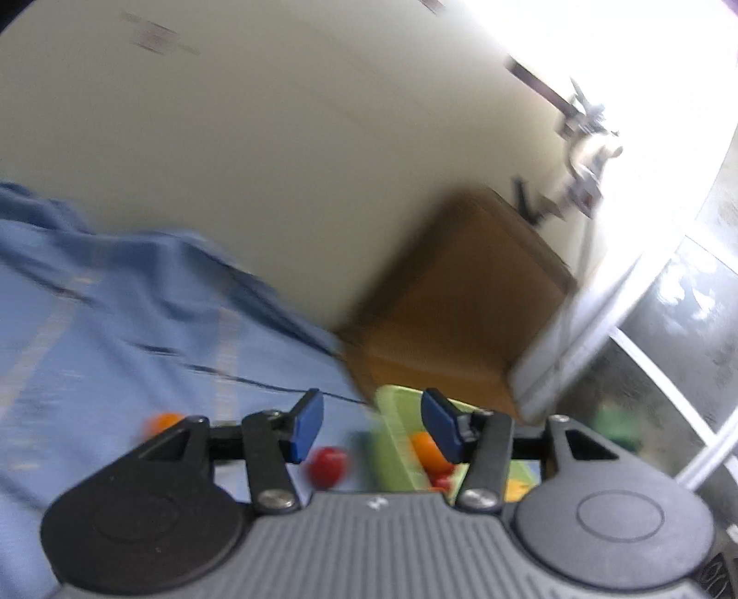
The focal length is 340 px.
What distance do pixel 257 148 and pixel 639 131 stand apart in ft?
1.999

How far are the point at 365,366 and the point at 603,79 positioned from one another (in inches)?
21.31

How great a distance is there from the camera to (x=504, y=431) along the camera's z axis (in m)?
0.090

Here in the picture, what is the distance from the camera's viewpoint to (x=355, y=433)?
0.300m

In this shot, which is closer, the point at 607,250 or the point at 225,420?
the point at 225,420

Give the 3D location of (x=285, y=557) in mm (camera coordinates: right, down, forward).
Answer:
(-15, 39, 44)

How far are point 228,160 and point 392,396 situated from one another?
26.7cm

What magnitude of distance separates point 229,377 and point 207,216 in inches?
6.41

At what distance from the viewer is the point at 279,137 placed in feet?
0.926

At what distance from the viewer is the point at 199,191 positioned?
28.5cm

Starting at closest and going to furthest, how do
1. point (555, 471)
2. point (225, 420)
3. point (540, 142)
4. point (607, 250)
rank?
point (555, 471), point (225, 420), point (540, 142), point (607, 250)

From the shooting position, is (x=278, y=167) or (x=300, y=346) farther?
(x=300, y=346)

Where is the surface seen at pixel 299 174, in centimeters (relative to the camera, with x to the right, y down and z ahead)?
(-7.7, -14.0, 31.2)

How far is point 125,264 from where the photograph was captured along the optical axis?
0.250 m

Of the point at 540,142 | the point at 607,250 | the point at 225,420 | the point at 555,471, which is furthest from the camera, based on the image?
the point at 607,250

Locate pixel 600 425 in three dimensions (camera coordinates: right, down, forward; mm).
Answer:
(430, 210, 535)

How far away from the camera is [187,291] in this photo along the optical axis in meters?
0.292

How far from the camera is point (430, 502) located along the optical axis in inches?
2.36

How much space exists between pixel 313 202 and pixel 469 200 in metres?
0.172

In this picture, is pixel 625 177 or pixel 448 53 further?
pixel 625 177

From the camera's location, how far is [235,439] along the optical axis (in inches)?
3.40

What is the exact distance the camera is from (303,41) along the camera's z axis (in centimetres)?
23.0

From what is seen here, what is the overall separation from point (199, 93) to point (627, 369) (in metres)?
0.760
